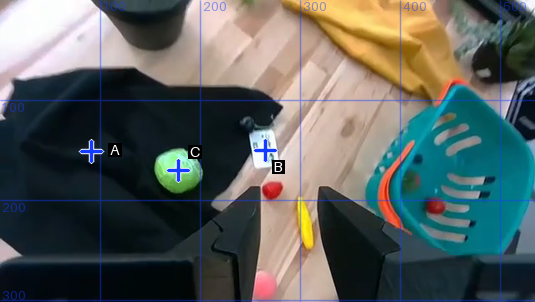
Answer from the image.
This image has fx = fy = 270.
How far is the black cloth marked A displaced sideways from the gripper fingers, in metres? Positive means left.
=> +0.198
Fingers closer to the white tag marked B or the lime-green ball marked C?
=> lime-green ball
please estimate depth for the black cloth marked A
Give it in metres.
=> 0.283
